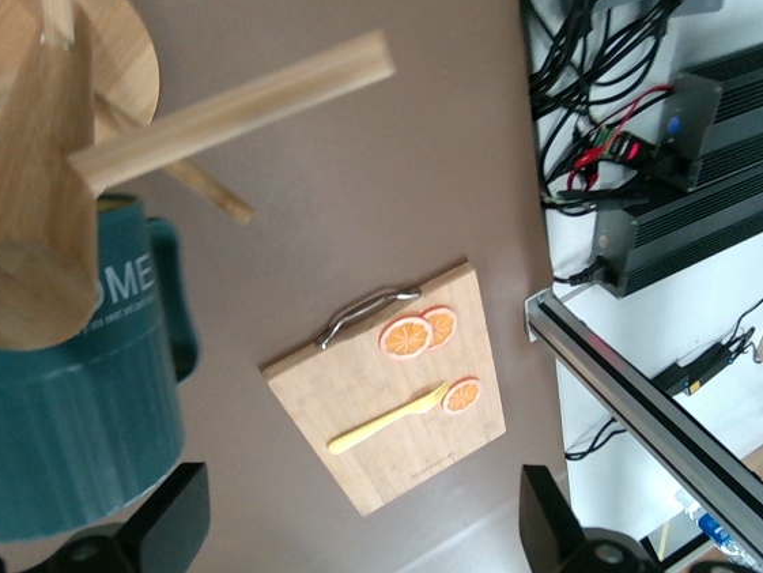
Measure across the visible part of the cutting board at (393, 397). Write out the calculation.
Real span ≈ 23.8 cm
Edge pixels: (310, 444), (489, 344)
Span in pixels = √((489 - 310)² + (444 - 344)²) = 205 px
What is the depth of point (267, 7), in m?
0.34
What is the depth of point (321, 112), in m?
0.40
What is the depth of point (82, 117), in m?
0.15
